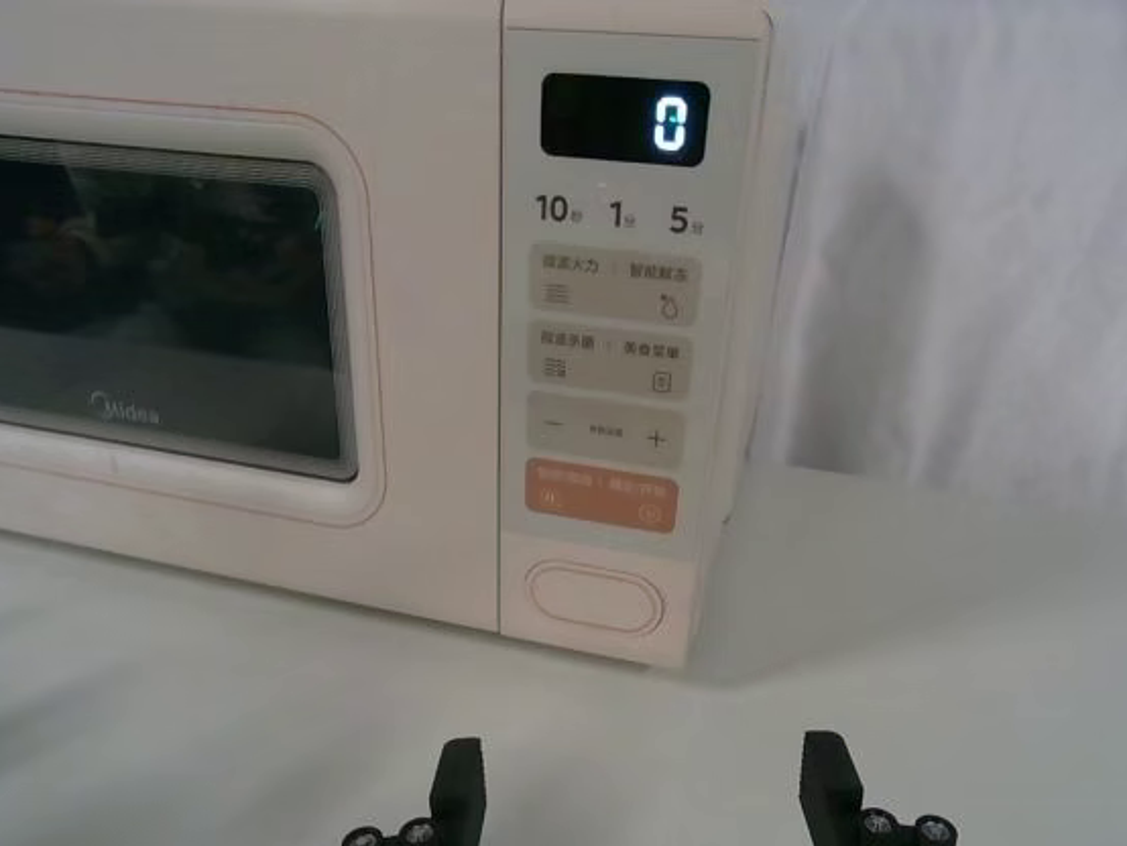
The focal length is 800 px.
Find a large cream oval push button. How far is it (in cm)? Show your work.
Pixel: (576, 594)
Edge pixels: (528, 583), (663, 610)
Size in the image = √((663 − 528)² + (610 − 583)²) = 138 px
Actual size ≈ 5.7 cm
Distance from the camera = focal length × actual size / size in the image = 800 × 5.7 / 138 = 33.0 cm
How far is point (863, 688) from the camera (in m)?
0.352
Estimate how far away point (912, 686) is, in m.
0.356
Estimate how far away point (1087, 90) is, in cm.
51.1
